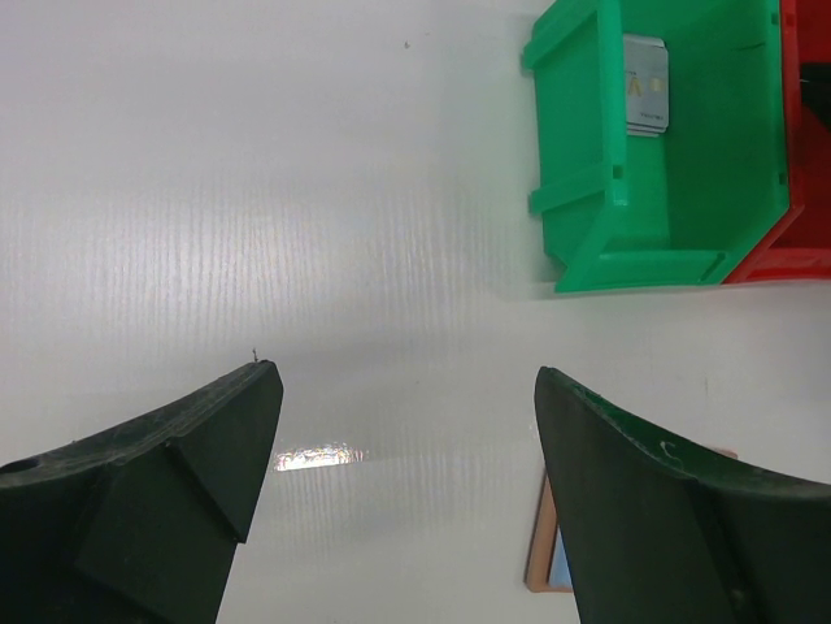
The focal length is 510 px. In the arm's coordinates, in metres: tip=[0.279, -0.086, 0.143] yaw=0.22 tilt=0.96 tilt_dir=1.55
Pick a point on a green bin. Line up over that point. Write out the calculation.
Green bin: pixel (639, 211)
Going straight down, the gripper lands at: (336, 354)
Error right in the image: about 0.197 m
Error up in the image: about 0.093 m
Image right, in the arm's axes = (cos(yaw), sin(yaw)) = (cos(0.22), sin(0.22)) = (0.976, 0.218)
Image up, in the arm's axes = (-sin(yaw), cos(yaw)) = (-0.218, 0.976)
Move = error right * image right + error up * image up = 0.197 * (0.976, 0.218) + 0.093 * (-0.218, 0.976) = (0.172, 0.134) m
Goal = tip + move = (0.279, -0.086) + (0.172, 0.134) = (0.451, 0.048) m
Length of the move = sqrt(0.172^2 + 0.134^2) = 0.218 m
Lined up before the move (within 0.02 m)? 0.218 >= 0.02, so no
